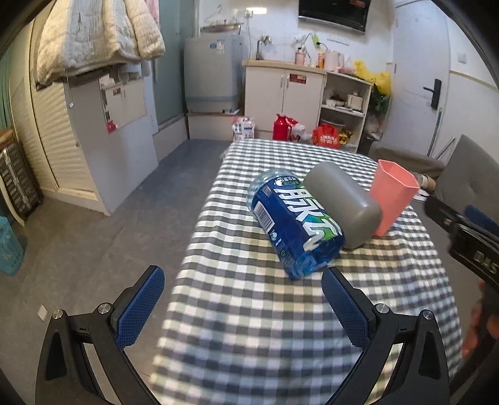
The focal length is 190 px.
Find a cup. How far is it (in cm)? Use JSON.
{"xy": [394, 187], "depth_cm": 17.6}
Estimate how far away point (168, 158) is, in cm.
153.0
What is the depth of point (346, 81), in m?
1.38
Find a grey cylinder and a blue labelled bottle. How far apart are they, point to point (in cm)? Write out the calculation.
Grey cylinder: pixel (345, 201), depth ≈ 19.4 cm
Blue labelled bottle: pixel (307, 239), depth ≈ 14.8 cm
Gap in the image plane ≈ 7.2 cm
Depth gap = 19.4 − 14.8 = 4.6 cm
Total distance = √(gap in the image plane² + depth gap²) = √(7.2² + 4.6²) = 8.5 cm
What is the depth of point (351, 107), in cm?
149.6
